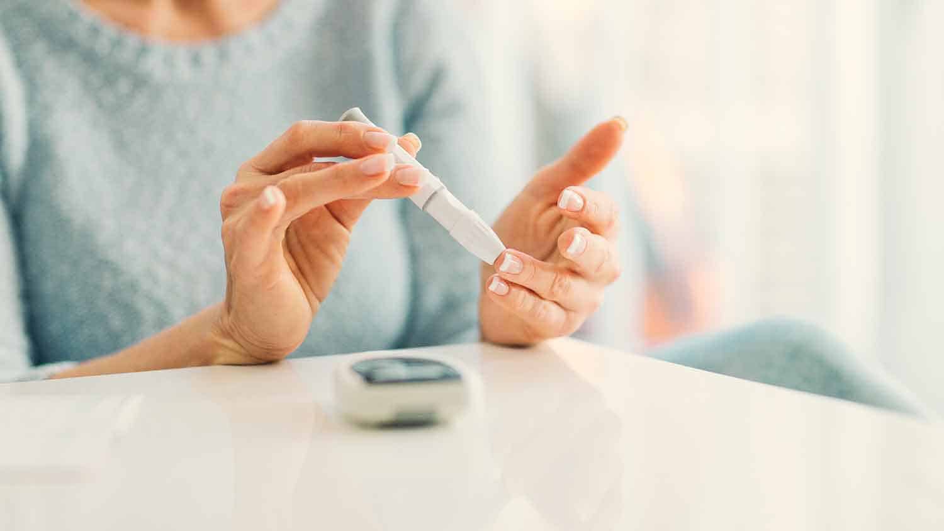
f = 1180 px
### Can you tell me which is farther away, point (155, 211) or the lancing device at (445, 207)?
Farther: point (155, 211)

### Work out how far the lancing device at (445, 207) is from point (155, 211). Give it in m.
Around 0.272 metres.

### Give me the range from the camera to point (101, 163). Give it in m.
Roughly 0.779 metres from the viewpoint.

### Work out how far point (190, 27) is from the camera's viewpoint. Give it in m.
Depth: 0.798 metres.

